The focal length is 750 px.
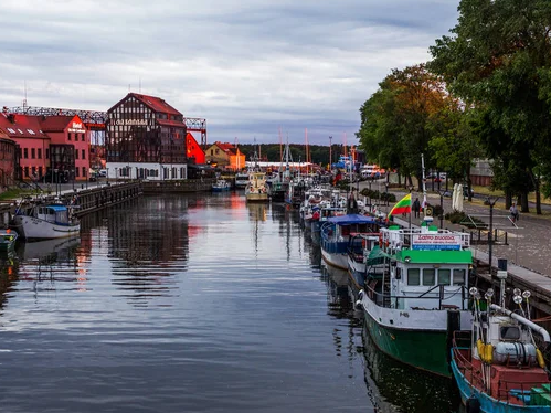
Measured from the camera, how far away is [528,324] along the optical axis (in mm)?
23742

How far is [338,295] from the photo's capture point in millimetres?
45527

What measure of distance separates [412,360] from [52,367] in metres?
14.0

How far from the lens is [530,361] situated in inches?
918

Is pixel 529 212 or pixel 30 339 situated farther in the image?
pixel 529 212

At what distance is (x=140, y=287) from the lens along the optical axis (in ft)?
154

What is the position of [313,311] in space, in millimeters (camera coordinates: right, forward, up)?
(2015, 40346, -5669)

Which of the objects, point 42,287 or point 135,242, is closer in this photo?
point 42,287

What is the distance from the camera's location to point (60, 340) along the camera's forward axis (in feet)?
109

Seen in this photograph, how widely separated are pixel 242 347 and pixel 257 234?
47293 mm

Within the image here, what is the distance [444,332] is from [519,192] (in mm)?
44236

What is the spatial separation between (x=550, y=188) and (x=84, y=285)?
35089 millimetres

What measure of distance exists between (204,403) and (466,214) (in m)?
42.3

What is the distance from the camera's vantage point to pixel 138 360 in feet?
99.3

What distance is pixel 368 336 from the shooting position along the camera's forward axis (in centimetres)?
3463

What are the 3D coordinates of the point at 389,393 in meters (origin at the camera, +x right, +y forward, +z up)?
(4.09, 27.10, -6.74)

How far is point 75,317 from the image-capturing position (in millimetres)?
38118

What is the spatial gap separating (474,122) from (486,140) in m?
2.08

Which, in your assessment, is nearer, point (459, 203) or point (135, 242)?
point (459, 203)

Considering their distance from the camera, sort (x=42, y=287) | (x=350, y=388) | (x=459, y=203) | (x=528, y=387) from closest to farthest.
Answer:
(x=528, y=387), (x=350, y=388), (x=42, y=287), (x=459, y=203)

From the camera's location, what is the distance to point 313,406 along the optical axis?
25.3 meters

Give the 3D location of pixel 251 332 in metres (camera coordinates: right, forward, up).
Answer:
(-1.14, 35.19, -5.94)

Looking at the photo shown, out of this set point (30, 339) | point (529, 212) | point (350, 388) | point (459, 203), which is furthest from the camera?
point (529, 212)
